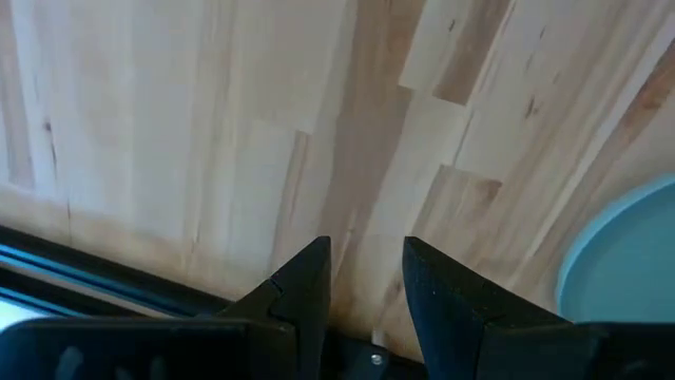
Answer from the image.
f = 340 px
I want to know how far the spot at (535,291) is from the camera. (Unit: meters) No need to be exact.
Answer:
I'd estimate 0.26 m.
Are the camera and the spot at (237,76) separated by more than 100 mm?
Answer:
yes
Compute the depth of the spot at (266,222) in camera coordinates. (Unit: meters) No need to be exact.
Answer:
The depth is 0.27 m.
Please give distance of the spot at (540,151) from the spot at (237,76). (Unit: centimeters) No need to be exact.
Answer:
I get 20 cm.
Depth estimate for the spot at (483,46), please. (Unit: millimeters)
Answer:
About 198 mm.
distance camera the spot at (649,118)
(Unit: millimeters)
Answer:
Close to 199 mm.
